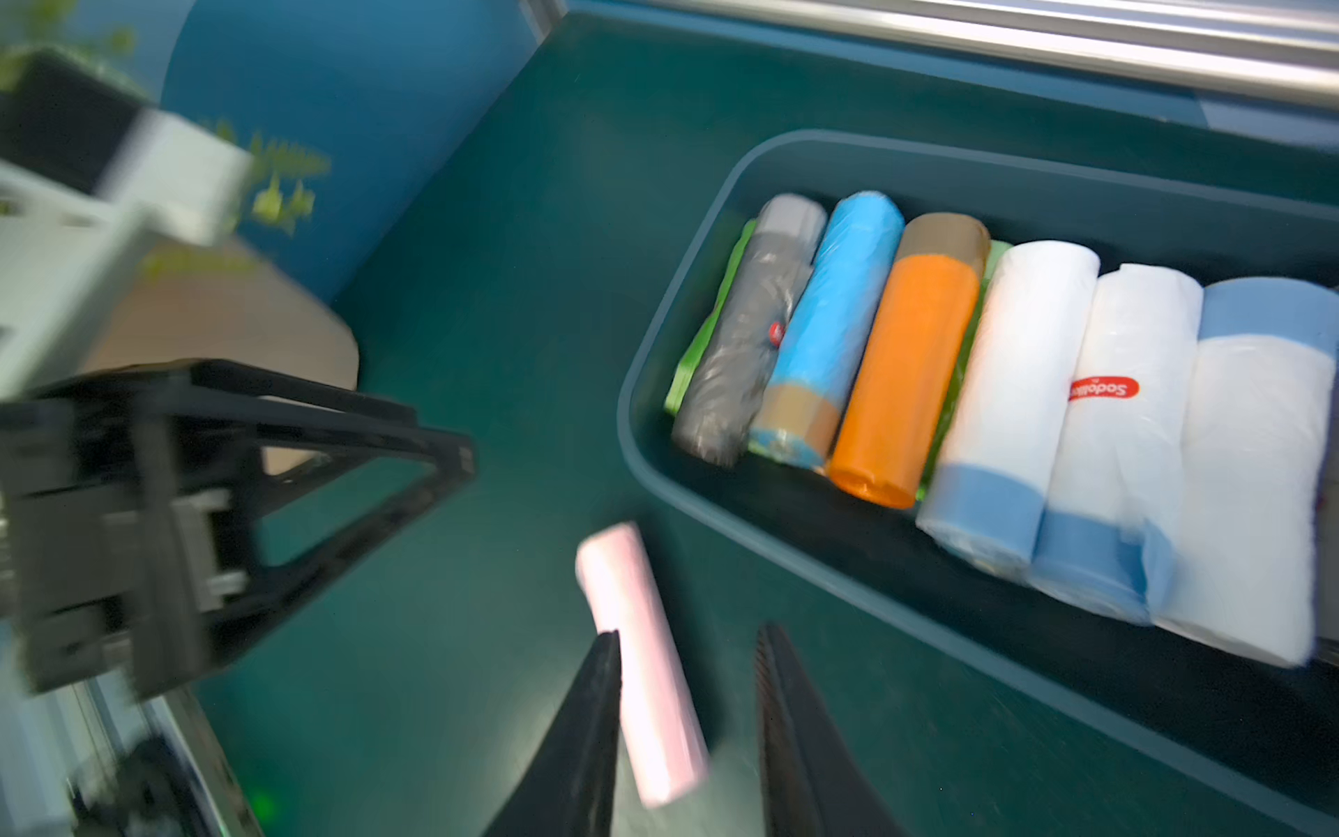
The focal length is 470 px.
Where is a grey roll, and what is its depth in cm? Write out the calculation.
Position in the image: (722, 399)
Endpoints: (700, 458), (800, 197)
Size in the image = sqrt((800 - 700)^2 + (458 - 197)^2) = 280 px
Real size: about 16.1 cm
Distance from the camera = focal length * real size / size in the image = 470 * 16.1 / 280 = 27.0 cm
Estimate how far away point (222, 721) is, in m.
0.358
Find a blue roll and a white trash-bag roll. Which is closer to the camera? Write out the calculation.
Blue roll: pixel (792, 434), depth: about 24.0 cm
White trash-bag roll: pixel (1113, 498), depth: about 19.4 cm
Compare the depths: 19.4 < 24.0
Closer to the camera: white trash-bag roll
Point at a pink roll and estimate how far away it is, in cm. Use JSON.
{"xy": [662, 734], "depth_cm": 24.7}
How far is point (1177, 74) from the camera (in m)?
0.286
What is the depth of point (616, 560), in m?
0.283
